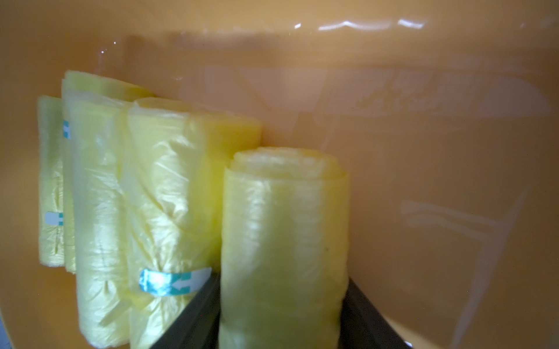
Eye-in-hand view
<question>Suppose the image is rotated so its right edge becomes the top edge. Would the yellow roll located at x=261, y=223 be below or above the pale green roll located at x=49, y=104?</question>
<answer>Above</answer>
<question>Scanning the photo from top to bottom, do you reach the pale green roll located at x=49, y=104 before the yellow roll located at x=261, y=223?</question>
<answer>Yes</answer>
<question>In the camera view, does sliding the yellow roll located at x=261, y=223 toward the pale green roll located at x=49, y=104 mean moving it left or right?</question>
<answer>Left</answer>
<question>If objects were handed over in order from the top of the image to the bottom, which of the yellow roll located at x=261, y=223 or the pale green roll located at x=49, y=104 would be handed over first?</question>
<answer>The pale green roll</answer>
